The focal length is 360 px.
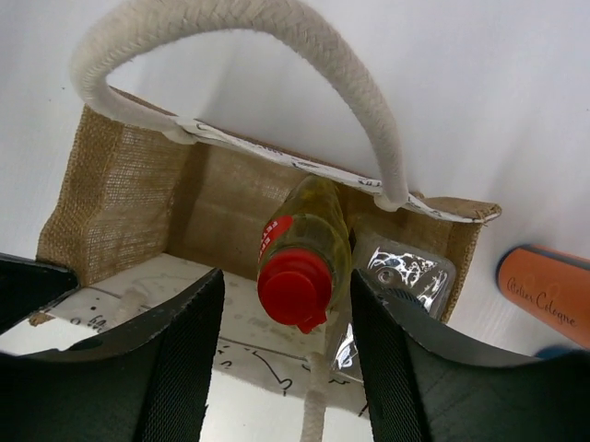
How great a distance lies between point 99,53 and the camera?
82 millimetres

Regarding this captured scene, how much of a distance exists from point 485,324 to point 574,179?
0.489 ft

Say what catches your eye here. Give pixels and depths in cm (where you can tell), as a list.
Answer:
- clear bottle (398,273)
- rope handle (277,31)
- yellow bottle (304,240): 15.5 cm

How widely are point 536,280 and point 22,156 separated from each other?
0.463 metres

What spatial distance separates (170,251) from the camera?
1.091 ft

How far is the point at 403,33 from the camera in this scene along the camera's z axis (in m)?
0.306

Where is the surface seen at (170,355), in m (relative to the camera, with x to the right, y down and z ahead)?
(-0.029, 0.030, 0.082)

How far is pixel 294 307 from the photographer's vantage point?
133 mm

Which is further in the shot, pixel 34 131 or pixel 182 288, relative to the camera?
pixel 34 131

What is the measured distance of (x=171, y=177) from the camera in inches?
10.96

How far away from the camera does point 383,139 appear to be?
0.109m

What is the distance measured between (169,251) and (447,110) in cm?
27.8

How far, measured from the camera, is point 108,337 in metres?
0.079

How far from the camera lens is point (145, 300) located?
0.216 metres

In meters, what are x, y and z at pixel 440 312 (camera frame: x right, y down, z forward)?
(0.069, 0.042, 0.170)

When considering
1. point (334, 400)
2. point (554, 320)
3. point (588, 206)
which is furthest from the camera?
point (588, 206)

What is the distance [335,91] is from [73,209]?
0.739 feet
